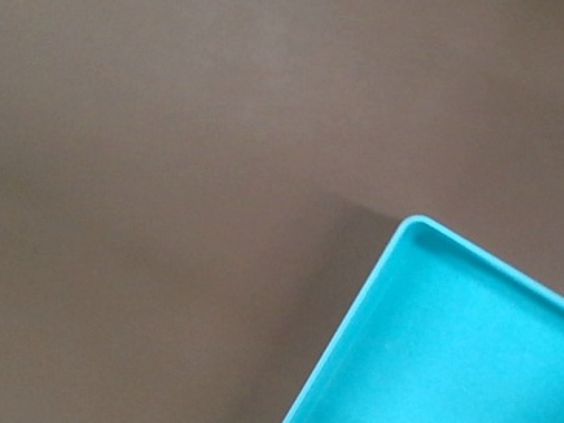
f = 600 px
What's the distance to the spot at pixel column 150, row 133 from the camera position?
The depth is 526mm.

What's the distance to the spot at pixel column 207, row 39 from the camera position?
The depth is 513mm.

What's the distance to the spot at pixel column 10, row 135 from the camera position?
The depth is 560mm.

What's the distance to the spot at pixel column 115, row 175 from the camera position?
The depth is 534mm.

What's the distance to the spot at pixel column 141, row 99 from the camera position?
The depth is 528mm.

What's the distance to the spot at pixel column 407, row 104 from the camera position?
The depth is 471mm.

